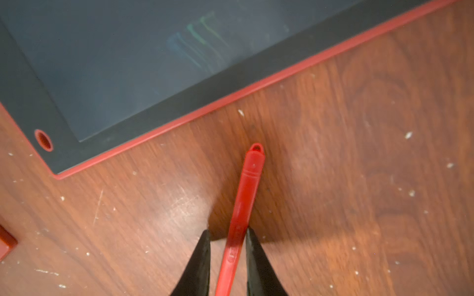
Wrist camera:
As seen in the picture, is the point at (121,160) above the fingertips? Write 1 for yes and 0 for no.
1
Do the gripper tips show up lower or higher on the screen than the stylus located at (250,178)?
lower
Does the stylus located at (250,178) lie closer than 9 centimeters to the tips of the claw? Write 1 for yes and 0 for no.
1
